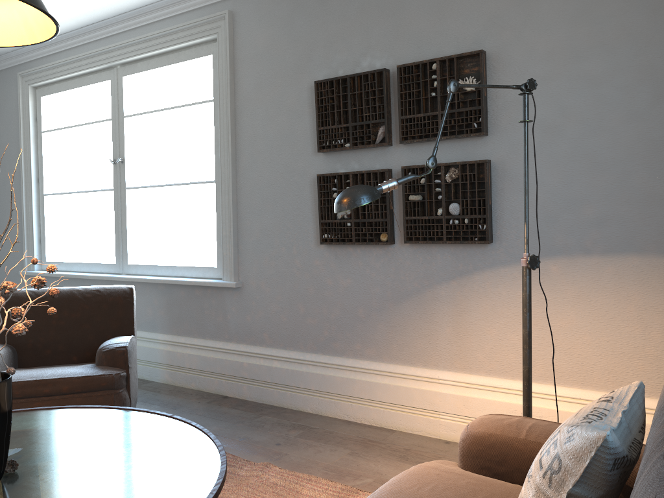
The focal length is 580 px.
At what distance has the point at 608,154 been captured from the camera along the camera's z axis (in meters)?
2.59

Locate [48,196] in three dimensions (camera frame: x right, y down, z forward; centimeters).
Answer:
(-260, -45, 528)

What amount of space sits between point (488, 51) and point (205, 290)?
2.40 meters

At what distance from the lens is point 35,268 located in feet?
17.0

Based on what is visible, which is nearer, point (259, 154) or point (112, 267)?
point (259, 154)

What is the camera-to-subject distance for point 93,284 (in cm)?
473

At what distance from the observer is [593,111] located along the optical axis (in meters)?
2.61

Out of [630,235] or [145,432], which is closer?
[145,432]

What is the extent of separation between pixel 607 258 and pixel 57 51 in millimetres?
4562

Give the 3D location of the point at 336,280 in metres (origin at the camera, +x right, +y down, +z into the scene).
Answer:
(0.03, 0.21, 3.41)

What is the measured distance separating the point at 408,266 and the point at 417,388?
66 centimetres

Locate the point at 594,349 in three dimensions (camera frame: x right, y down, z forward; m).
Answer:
(1.21, 0.48, 2.65)

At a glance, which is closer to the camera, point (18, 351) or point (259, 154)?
point (18, 351)

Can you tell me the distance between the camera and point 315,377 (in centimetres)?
347

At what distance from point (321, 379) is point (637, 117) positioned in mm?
2165

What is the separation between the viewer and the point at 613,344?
2.60 meters

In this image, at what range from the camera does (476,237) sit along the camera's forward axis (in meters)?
2.92

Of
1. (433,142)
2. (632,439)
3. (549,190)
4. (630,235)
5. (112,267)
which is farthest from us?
(112,267)

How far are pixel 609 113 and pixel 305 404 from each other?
2.31 m

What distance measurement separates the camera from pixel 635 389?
1.35m

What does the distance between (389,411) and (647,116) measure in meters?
1.95

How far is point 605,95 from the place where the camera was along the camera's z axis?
8.48ft

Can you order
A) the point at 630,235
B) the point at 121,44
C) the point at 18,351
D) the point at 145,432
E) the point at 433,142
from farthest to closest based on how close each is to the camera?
the point at 121,44
the point at 18,351
the point at 433,142
the point at 630,235
the point at 145,432
